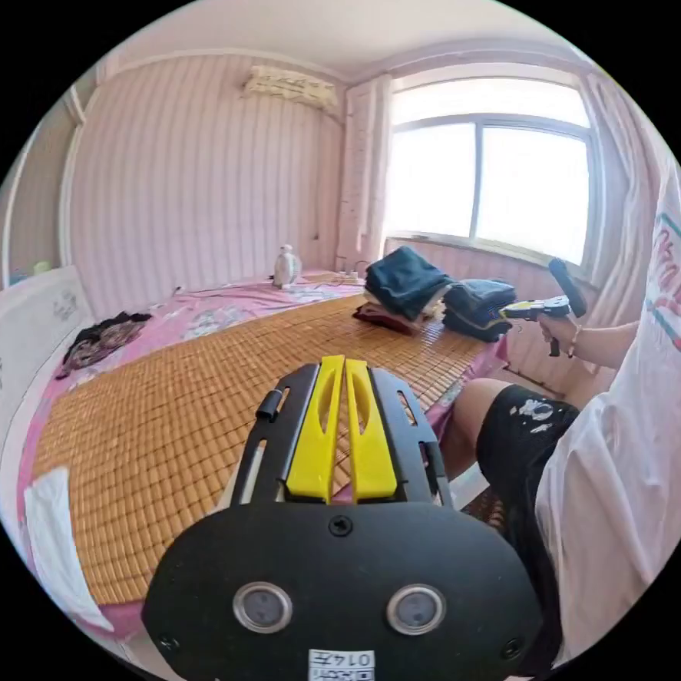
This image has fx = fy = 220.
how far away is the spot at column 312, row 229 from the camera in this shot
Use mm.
2391 mm.
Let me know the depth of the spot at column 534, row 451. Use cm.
23.7 cm.
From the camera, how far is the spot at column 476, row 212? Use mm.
1607 mm.
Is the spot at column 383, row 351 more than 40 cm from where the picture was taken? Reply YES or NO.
YES.
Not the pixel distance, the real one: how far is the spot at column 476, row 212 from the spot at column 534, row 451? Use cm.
219.2 cm.
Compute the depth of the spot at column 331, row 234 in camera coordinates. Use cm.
256.2 cm.
